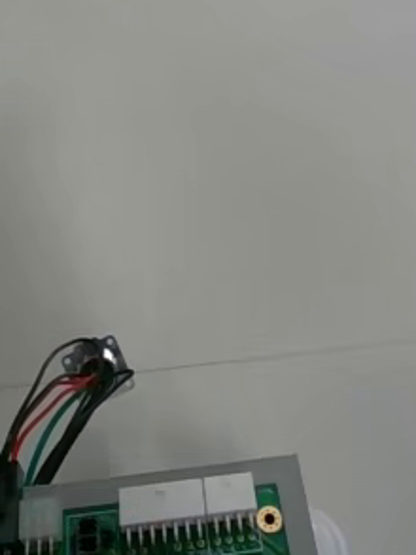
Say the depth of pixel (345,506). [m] Approx. 0.433 m.
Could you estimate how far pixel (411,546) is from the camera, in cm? Approx. 42.0 cm.
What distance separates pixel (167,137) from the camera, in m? Approx. 0.619 m.
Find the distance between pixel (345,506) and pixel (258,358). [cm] Approx. 10.1 cm.
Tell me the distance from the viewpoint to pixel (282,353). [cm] Approx. 49.1 cm.
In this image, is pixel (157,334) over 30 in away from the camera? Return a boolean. False
